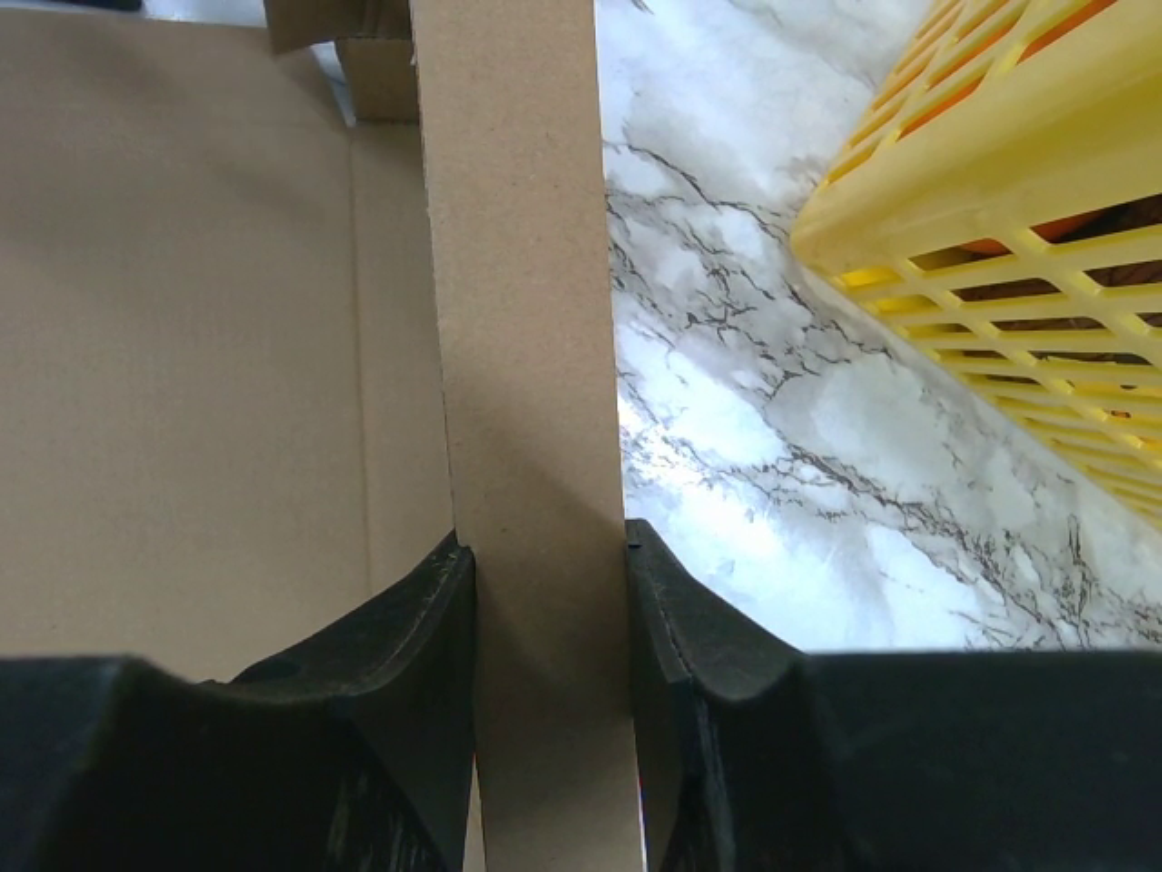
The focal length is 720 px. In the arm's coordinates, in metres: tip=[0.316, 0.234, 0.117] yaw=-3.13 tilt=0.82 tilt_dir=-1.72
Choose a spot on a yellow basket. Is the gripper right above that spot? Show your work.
Yellow basket: at (986, 213)
Going straight down, the gripper lands at: (556, 534)
Offset right in the image ≈ 0.086 m
Offset up in the image ≈ 0.064 m
Image right, in the arm's axes = (cos(yaw), sin(yaw)) = (cos(-3.13), sin(-3.13)) = (-1.000, -0.012)
Image up, in the arm's axes = (-sin(yaw), cos(yaw)) = (0.012, -1.000)
Move = offset right * image right + offset up * image up = 0.086 * (-1.000, -0.012) + 0.064 * (0.012, -1.000) = (-0.085, -0.065) m
Target = tip + move = (0.316, 0.234) + (-0.085, -0.065) = (0.231, 0.169) m
Length of the move = sqrt((-0.085)^2 + (-0.065)^2) = 0.107 m
Lined up (within 0.02 m)? 0.107 >= 0.02, so no
